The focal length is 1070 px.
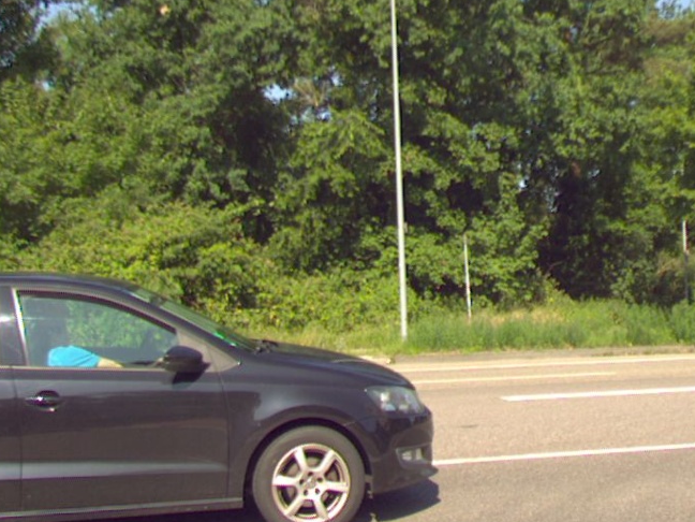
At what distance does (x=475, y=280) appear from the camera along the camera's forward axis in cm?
3140

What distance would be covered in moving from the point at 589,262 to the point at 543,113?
25.0ft

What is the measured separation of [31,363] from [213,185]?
26.6 m

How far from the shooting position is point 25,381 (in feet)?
17.7

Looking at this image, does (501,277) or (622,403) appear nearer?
(622,403)

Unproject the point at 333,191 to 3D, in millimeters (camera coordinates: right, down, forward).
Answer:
(-413, -1966, 31283)

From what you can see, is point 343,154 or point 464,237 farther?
point 464,237

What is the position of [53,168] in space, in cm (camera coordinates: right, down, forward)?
(-738, -227, 2728)

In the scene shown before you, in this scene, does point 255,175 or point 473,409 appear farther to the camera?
point 255,175

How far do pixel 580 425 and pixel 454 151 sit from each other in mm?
28284

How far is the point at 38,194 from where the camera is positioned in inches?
1047

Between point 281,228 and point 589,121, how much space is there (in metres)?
9.81

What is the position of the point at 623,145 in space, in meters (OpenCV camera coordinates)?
(8.49, -3.45, 32.44)

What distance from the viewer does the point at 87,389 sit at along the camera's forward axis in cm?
538

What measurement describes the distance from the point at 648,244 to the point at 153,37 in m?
17.5

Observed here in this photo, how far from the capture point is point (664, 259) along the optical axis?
3935 centimetres

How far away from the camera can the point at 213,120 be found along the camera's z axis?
3197 cm

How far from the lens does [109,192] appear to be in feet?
89.5

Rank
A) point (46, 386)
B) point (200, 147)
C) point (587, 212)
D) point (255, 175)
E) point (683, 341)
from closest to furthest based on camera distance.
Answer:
point (46, 386) → point (683, 341) → point (200, 147) → point (255, 175) → point (587, 212)

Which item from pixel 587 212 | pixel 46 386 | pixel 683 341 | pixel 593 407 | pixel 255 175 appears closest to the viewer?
pixel 46 386

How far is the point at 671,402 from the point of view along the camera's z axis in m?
10.5

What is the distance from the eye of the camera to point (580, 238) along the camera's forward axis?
38231 millimetres

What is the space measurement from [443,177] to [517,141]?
368 centimetres
